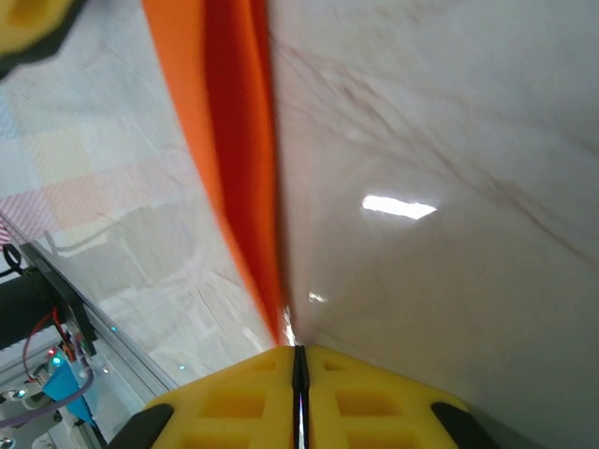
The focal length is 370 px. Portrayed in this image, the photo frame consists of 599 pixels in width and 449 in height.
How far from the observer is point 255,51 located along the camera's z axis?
64 millimetres

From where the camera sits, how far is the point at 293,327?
0.308 ft

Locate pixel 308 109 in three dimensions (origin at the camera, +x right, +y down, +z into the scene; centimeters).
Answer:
(0.2, -2.0, 6.3)

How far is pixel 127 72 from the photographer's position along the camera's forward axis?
4.08 inches

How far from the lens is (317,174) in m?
0.068

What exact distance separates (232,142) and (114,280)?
0.542 feet

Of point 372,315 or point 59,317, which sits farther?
point 59,317

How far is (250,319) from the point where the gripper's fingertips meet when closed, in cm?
2.3

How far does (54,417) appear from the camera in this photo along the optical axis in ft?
3.631

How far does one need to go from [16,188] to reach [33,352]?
175 millimetres

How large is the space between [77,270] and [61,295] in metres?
0.074

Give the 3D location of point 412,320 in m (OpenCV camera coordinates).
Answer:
(0.021, 0.017, 0.065)

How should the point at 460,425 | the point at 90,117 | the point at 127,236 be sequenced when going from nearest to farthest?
1. the point at 460,425
2. the point at 90,117
3. the point at 127,236

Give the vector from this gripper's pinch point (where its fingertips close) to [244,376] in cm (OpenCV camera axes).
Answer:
(-1.1, -0.5, -2.0)

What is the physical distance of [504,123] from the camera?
43mm

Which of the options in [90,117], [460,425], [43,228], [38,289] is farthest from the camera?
[38,289]

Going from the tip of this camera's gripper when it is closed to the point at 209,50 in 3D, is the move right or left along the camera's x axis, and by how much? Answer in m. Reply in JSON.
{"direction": "left", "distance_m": 0.018}

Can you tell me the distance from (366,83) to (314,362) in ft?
0.183

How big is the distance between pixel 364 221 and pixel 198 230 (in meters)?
0.061

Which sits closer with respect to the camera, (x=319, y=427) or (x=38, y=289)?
(x=319, y=427)

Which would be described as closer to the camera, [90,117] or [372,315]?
[372,315]

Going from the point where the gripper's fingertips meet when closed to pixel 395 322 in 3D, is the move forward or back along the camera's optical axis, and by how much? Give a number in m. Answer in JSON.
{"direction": "back", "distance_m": 0.025}

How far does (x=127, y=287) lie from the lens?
0.634 feet

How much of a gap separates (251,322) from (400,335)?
0.174 ft

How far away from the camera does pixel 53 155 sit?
0.198 metres

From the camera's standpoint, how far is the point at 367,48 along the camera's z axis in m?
0.052

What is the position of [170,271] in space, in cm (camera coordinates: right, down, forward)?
(-4.7, 1.7, 13.9)
